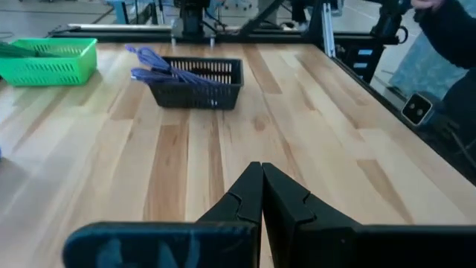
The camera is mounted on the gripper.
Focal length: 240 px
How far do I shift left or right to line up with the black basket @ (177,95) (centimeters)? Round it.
Roughly 11 centimeters left for the black basket @ (177,95).
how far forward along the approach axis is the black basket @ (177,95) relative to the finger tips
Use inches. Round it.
12 inches ahead.
